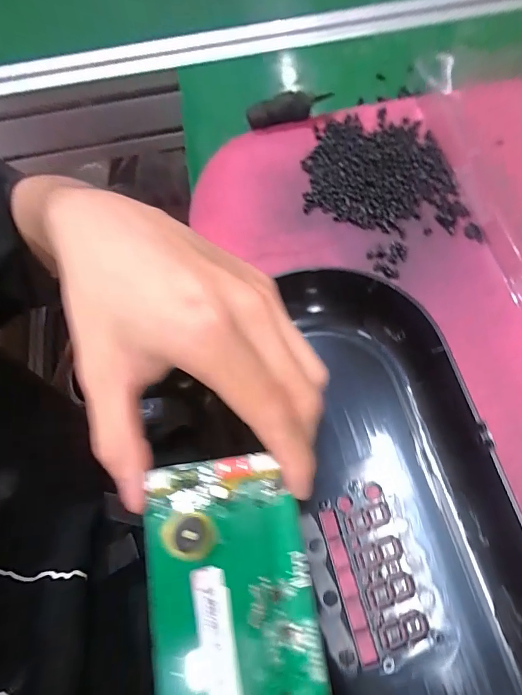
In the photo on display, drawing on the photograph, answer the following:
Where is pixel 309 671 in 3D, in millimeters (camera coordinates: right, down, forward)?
(20, 128, 146)

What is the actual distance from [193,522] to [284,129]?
30.9 cm

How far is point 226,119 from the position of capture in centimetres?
45.7

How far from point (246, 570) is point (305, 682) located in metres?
0.048

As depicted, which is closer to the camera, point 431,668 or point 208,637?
point 208,637

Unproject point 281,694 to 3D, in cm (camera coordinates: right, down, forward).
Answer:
(0.8, 13.3, 14.2)

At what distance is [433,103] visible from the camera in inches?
13.08

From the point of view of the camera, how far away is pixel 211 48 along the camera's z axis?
424mm

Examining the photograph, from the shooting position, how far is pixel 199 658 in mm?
146

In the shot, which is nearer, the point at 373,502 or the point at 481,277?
the point at 373,502

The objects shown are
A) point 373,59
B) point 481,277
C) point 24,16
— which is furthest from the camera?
point 24,16

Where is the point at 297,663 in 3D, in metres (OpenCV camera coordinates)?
(0.015, 0.125, 0.147)

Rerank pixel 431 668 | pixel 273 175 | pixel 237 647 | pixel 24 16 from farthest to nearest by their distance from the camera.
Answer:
pixel 24 16 → pixel 273 175 → pixel 431 668 → pixel 237 647

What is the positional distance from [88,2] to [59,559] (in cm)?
99.9

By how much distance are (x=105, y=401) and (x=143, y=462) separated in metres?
0.028

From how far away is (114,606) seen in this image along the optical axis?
0.357m

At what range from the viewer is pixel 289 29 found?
1.360ft

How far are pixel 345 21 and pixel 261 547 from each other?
0.462 meters

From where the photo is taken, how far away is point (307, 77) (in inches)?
15.85

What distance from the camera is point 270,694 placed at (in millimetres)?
142

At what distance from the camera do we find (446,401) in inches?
9.17

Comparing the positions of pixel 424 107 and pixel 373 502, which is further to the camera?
pixel 424 107

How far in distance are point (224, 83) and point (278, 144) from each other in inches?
5.02
